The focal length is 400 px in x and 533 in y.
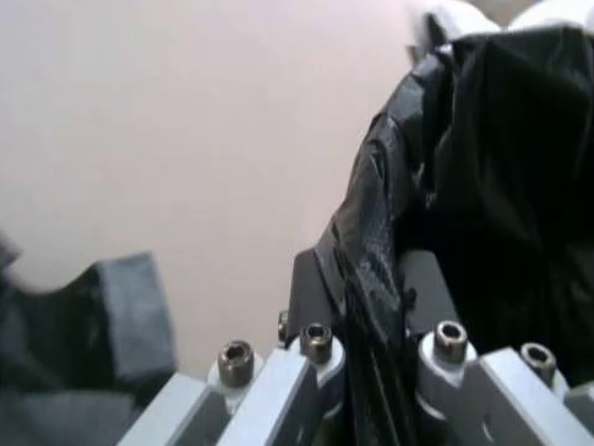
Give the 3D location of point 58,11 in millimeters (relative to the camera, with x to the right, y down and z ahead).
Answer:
(-307, -204, 540)

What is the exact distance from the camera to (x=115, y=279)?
423mm

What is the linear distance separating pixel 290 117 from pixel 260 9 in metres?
0.20

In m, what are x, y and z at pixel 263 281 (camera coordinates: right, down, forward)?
(-0.056, 0.076, 0.695)

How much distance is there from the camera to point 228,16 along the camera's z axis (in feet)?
2.73

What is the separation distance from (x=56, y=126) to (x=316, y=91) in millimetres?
664

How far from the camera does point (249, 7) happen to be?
90.7cm

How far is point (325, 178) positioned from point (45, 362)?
26.82 inches

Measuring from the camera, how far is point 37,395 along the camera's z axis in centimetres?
33.8

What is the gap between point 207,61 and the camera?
0.75 metres

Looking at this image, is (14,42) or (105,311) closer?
(105,311)

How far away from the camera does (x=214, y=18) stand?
2.621 ft

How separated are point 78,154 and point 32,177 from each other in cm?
5.9

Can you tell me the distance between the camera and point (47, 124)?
48.9cm

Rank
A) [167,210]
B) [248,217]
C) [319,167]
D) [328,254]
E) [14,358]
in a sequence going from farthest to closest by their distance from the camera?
1. [319,167]
2. [248,217]
3. [167,210]
4. [14,358]
5. [328,254]

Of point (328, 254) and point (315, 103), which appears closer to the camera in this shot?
point (328, 254)

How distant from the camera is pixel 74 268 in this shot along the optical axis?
0.46 meters

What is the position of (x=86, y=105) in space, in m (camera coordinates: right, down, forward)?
(-0.271, -0.113, 0.535)

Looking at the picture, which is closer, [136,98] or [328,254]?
[328,254]

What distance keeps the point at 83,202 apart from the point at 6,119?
98mm

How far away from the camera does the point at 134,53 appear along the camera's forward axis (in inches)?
24.41

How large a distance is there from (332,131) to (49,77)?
26.84 inches

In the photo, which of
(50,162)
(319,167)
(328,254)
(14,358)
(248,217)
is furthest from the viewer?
(319,167)
